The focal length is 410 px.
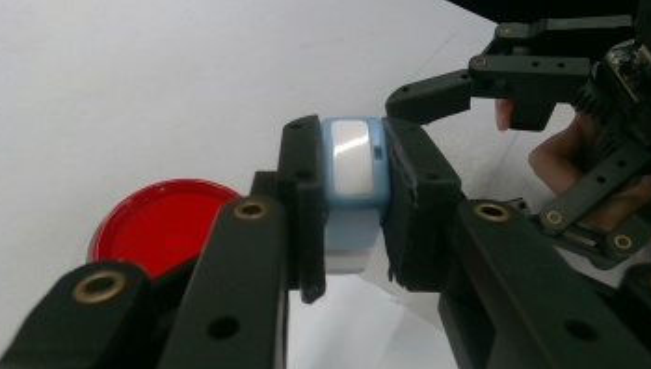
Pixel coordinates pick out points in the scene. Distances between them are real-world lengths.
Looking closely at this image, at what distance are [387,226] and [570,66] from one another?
5.21 inches

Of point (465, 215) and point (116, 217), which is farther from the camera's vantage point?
point (116, 217)

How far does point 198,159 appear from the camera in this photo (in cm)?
23.3

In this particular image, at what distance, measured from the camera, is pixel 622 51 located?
0.171m

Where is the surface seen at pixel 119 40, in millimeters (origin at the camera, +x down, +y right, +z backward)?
(-102, -146, -285)

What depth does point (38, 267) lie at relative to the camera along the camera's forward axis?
6.98 inches

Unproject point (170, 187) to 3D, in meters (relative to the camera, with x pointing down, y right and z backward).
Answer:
(0.001, -0.077, -0.199)

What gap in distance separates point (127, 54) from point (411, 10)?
274 mm

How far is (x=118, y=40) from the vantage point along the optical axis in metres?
0.284

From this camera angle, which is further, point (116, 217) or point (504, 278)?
point (116, 217)

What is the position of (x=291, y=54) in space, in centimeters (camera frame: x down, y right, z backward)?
(-10.1, -2.7, -31.7)

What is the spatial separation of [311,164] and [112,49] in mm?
250

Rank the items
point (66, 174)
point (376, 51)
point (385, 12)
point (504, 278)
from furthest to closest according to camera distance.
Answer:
point (385, 12)
point (376, 51)
point (66, 174)
point (504, 278)

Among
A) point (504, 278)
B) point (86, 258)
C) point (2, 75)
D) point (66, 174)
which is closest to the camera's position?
point (504, 278)

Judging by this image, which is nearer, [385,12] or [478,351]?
[478,351]

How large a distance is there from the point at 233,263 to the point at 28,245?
170 millimetres

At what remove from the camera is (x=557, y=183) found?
21.1 cm

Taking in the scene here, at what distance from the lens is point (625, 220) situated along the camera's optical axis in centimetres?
14.6

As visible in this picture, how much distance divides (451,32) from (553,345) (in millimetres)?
396

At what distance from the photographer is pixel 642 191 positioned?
0.157 m

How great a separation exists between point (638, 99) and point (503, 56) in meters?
0.056

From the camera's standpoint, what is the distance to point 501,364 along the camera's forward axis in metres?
0.060

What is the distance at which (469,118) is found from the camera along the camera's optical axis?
312 millimetres
